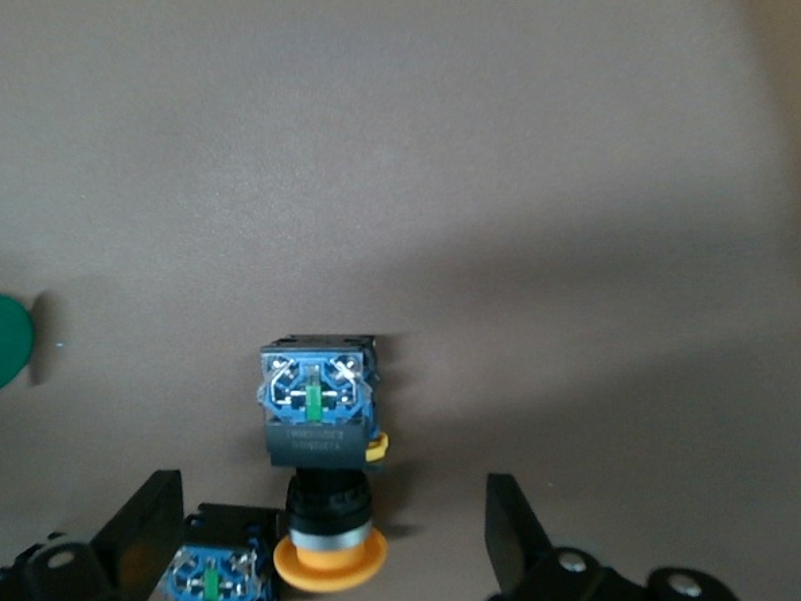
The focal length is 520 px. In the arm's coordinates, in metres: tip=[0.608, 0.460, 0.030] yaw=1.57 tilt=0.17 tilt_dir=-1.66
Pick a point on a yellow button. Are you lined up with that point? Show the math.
Yellow button: pixel (323, 476)
Going straight down, the gripper lands at: (339, 484)
Offset right in the picture ≈ -0.005 m
Offset up in the picture ≈ 0.002 m
Picture right, in the arm's axes = (cos(yaw), sin(yaw)) = (cos(1.57), sin(1.57)) = (0.001, 1.000)
Picture up, in the arm's axes = (-sin(yaw), cos(yaw)) = (-1.000, 0.001)
Move = offset right × picture right + offset up × picture up = -0.005 × (0.001, 1.000) + 0.002 × (-1.000, 0.001) = (-0.002, -0.005) m
Target = tip + move = (0.608, 0.460) + (-0.002, -0.005) = (0.606, 0.455) m
Length of the move = √((-0.002)² + (-0.005)²) = 0.005 m
Lined up (within 0.02 m)? 0.005 < 0.02, so yes
